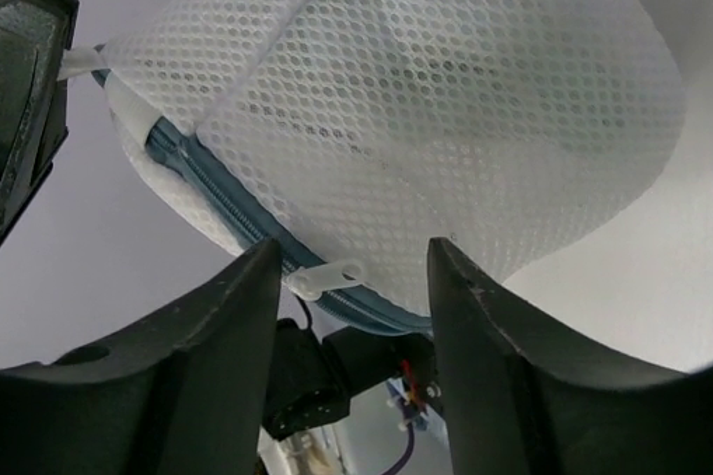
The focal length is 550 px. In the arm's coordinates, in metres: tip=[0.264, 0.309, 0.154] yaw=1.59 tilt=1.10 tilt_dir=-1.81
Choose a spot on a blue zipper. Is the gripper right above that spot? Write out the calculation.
Blue zipper: pixel (356, 306)
Where the gripper would land: (416, 221)
Offset right in the image ≈ 0.002 m
Offset up in the image ≈ -0.025 m
Image right, in the arm's axes = (cos(yaw), sin(yaw)) = (cos(1.59), sin(1.59)) = (-0.019, 1.000)
Image up, in the arm's axes = (-sin(yaw), cos(yaw)) = (-1.000, -0.019)
Move = offset right × image right + offset up × image up = 0.002 × (-0.019, 1.000) + (-0.025) × (-1.000, -0.019) = (0.025, 0.002) m
Target = tip + move = (0.264, 0.309) + (0.025, 0.002) = (0.289, 0.311) m
Length of the move = √(0.025² + 0.002²) = 0.025 m
Lined up (within 0.02 m)? 0.025 ≥ 0.02, so no
